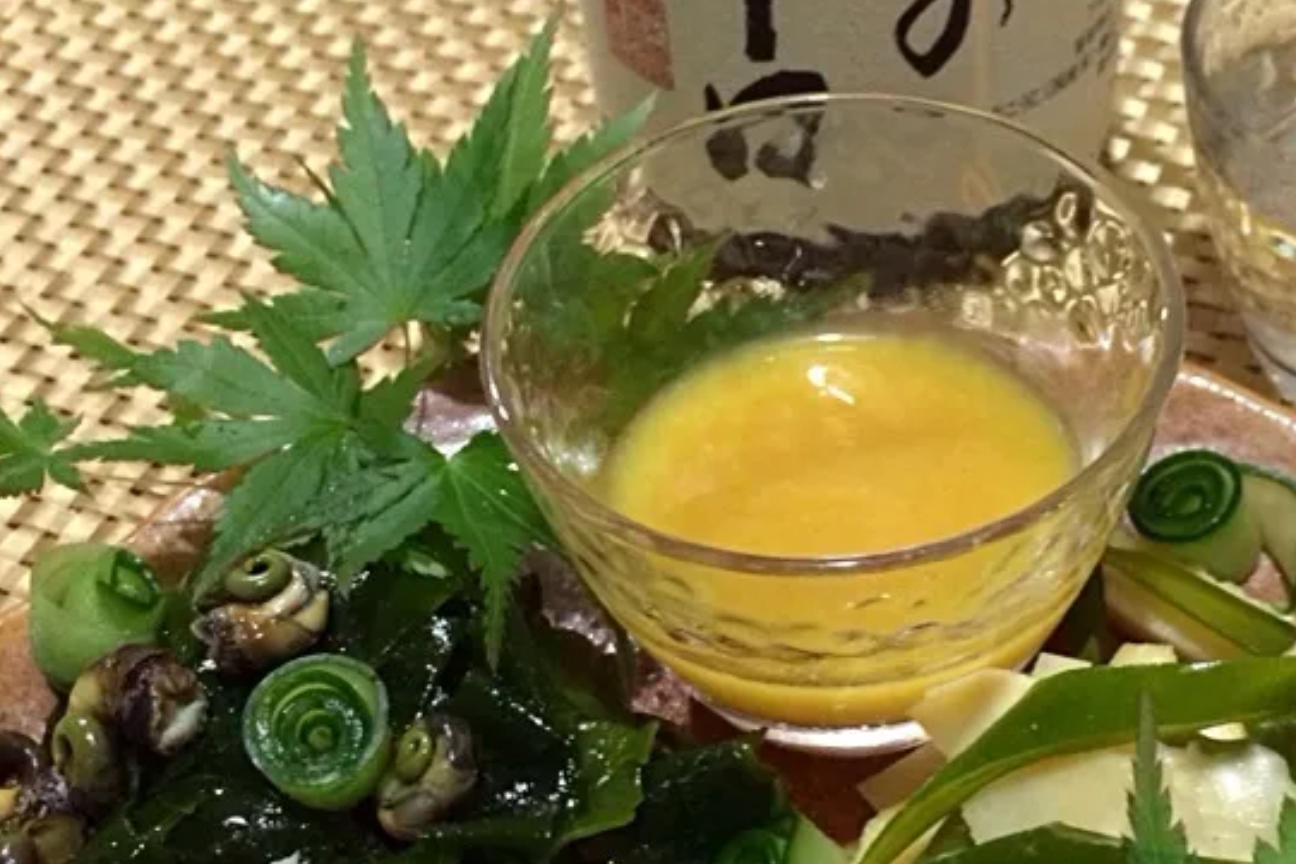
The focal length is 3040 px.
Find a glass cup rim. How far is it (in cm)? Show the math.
Position in the image: (867, 558)
Edges: (483, 380), (1184, 322)
Span in pixels = √((1184 − 483)² + (380 − 322)²) = 703 px
True span ≈ 8.0 cm
Depth = focal length × true span ÷ span in pixels = 3040 × 8.0 ÷ 703 = 34.6 cm
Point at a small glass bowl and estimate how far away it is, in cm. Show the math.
Position in the image: (858, 270)
Edges: (536, 486), (1170, 265)
Span in pixels = √((1170 − 536)² + (486 − 265)²) = 671 px
True span ≈ 8.3 cm
Depth = focal length × true span ÷ span in pixels = 3040 × 8.3 ÷ 671 = 37.6 cm
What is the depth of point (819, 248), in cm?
39.5
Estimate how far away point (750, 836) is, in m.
0.33
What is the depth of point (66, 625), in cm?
35.1
